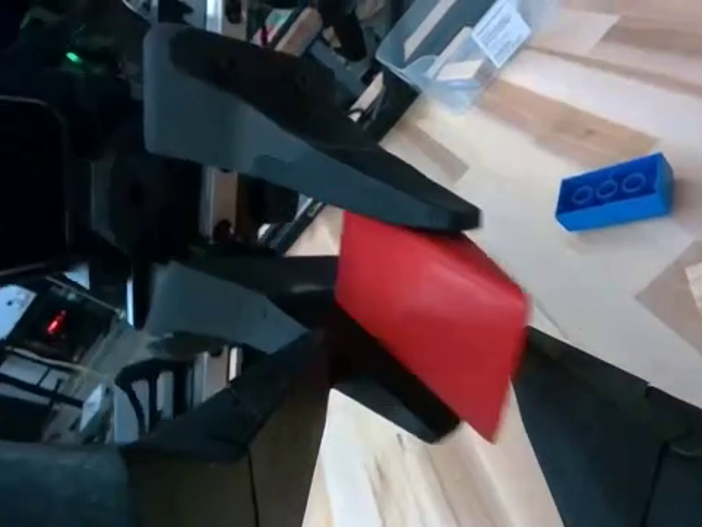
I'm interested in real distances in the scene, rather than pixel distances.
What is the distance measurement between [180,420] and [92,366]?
201.45 inches

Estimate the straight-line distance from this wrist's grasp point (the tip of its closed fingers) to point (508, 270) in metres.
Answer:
0.26

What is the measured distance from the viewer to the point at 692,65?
1.026 feet

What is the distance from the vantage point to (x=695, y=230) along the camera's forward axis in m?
0.25

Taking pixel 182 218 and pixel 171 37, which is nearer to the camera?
pixel 171 37

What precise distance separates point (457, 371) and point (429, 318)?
1.2 centimetres

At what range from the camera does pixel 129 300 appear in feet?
0.44

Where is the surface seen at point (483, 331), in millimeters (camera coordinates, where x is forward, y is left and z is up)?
(88, -25, -13)

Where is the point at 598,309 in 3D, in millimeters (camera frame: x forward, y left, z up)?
(276, -149, -28)

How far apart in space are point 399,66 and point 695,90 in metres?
0.36

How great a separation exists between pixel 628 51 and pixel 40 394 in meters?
4.83

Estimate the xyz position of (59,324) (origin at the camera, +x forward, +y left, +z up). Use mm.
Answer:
(4453, 2682, -560)

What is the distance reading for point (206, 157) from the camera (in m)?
0.11

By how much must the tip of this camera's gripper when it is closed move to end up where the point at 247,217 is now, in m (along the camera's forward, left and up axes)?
(0.045, 0.048, 0.035)

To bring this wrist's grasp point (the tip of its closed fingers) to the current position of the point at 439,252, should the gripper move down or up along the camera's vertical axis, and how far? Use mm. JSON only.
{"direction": "up", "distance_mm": 22}

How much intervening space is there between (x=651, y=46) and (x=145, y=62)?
388mm

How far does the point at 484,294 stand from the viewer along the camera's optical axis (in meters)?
0.09

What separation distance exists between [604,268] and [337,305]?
0.760 ft

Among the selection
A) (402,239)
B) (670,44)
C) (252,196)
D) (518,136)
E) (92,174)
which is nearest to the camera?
(402,239)

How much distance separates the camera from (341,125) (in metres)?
0.12

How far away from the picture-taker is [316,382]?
3.58 inches

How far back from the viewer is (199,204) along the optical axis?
142 mm

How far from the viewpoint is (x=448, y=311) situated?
0.09 metres

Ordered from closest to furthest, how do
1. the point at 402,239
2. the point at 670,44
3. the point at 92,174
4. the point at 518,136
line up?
the point at 402,239
the point at 92,174
the point at 670,44
the point at 518,136

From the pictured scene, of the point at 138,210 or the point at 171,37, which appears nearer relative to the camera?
the point at 171,37

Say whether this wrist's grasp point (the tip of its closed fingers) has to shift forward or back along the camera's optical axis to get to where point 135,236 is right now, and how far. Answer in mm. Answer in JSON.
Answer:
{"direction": "forward", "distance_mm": 21}

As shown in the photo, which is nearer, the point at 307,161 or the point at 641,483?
the point at 641,483
